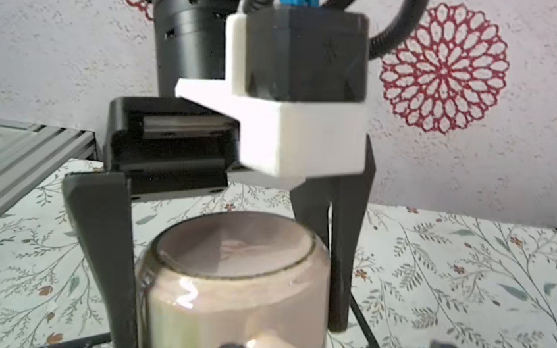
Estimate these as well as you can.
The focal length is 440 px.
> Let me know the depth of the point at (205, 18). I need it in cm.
Depth: 20.4cm.
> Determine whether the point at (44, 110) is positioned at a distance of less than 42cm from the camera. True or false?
false
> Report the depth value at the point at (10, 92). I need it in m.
0.701m.
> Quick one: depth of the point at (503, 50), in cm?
The camera is 52.9cm from the point at (503, 50).
